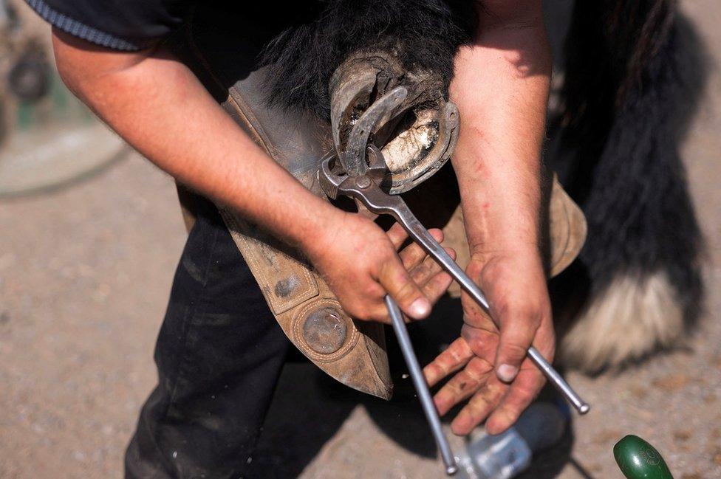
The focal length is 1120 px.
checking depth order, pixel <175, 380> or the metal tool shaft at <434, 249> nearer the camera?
The metal tool shaft at <434, 249>
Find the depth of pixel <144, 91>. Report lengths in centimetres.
99.0 cm
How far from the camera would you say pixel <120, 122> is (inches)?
39.3 in
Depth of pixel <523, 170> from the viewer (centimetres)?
115.0 cm
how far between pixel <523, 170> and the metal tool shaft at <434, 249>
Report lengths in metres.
0.168 m
